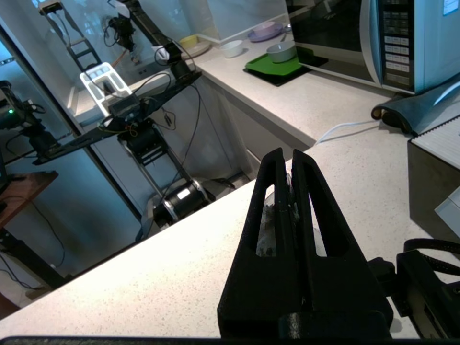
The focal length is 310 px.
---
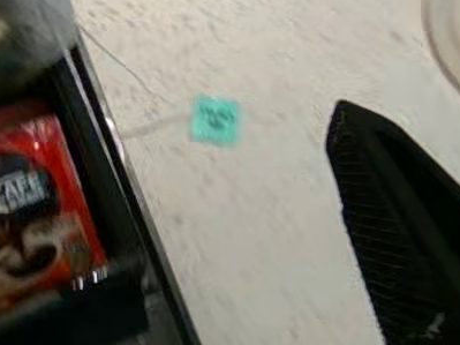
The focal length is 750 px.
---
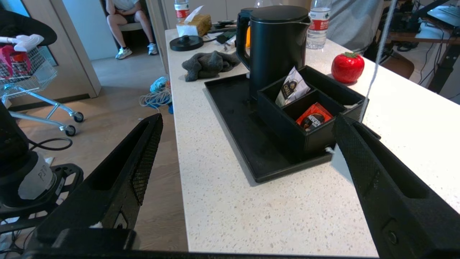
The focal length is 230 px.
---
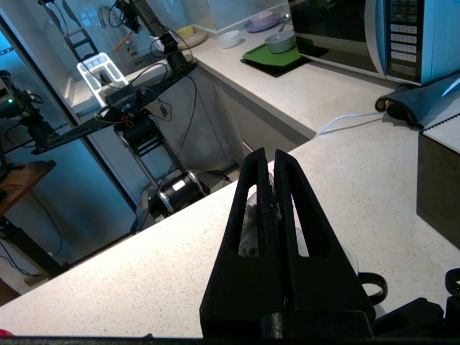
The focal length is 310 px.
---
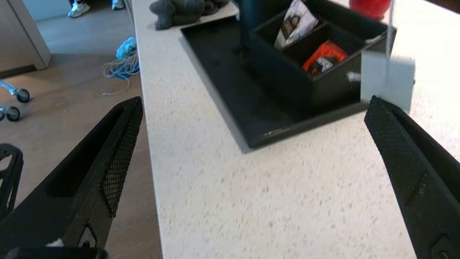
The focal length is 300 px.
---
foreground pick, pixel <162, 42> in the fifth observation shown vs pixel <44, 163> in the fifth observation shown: pixel <162, 42> in the fifth observation shown
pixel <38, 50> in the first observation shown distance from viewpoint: 64.9 inches
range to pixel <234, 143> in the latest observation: 15.0 inches
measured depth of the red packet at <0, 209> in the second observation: 11.0 inches
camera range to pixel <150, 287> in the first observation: 22.1 inches
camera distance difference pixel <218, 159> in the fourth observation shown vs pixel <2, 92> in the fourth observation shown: 37.6 inches
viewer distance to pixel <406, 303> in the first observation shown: 8.1 inches
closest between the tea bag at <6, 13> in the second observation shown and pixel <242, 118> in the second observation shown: the tea bag at <6, 13> in the second observation shown
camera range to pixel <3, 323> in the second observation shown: 10.1 inches
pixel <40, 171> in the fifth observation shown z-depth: 60.6 inches
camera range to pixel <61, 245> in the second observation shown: 11.5 inches
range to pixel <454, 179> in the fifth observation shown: 3.4 inches
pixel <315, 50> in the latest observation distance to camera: 17.3 inches
